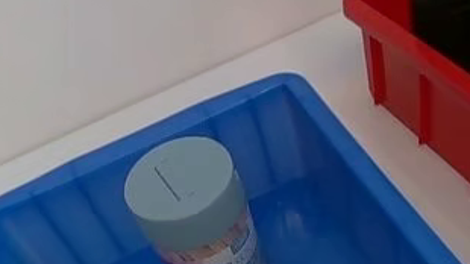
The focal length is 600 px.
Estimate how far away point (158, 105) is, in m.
0.43
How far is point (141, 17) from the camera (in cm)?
39.8
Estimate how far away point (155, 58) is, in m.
0.42
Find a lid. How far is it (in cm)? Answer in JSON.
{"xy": [184, 190], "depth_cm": 23.9}
